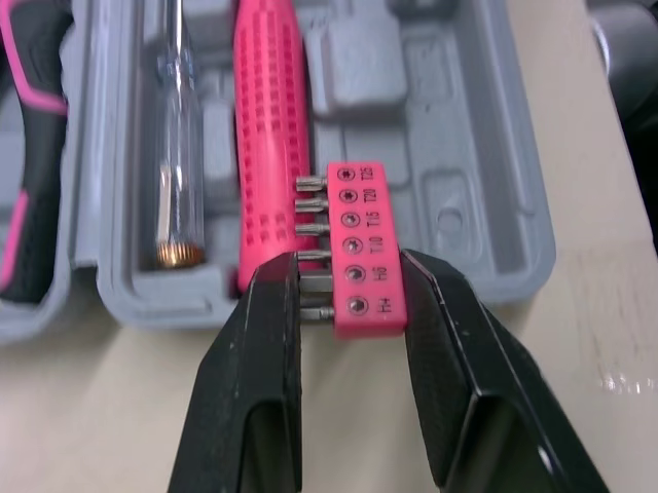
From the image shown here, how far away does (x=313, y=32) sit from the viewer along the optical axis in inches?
4.89

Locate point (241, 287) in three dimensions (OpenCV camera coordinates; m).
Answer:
(-0.022, 0.011, 0.104)

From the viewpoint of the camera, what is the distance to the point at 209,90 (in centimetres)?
12.5

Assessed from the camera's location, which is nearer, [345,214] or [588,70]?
[345,214]

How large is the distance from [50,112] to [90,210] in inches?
1.45

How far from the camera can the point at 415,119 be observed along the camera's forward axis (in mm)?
121

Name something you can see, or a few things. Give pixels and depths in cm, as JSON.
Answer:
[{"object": "open tool case", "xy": [484, 195], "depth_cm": 11.5}, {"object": "pink bit strip", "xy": [354, 247], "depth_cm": 9.5}]

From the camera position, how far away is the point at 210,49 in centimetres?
12.7

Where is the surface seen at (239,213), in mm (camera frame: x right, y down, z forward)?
(-26, -9, 119)

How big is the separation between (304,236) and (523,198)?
58mm

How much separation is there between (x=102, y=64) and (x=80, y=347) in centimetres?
8.4

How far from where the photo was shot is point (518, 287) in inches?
4.00

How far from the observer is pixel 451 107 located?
12.1 centimetres

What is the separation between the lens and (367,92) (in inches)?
4.30

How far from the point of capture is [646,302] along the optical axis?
11.3 centimetres

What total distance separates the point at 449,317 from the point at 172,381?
3.39 inches
